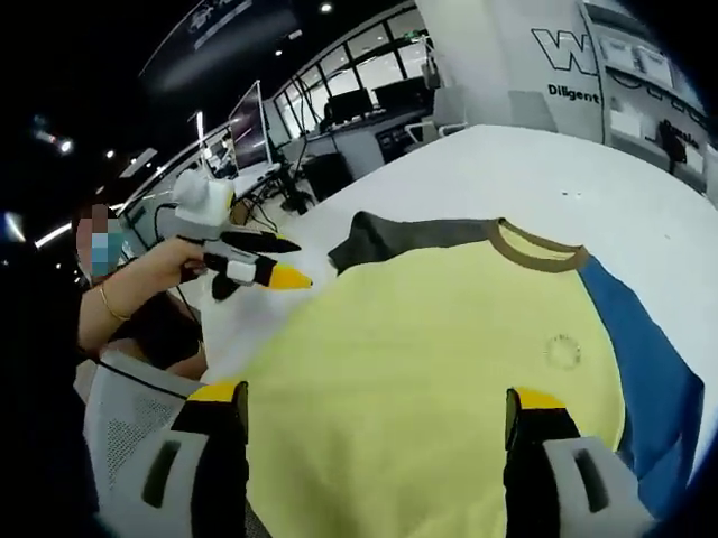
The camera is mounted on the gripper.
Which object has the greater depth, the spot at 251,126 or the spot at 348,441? the spot at 251,126
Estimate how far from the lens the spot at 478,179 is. 15.7 inches
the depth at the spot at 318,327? 10.0 inches
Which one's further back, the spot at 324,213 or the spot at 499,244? the spot at 324,213
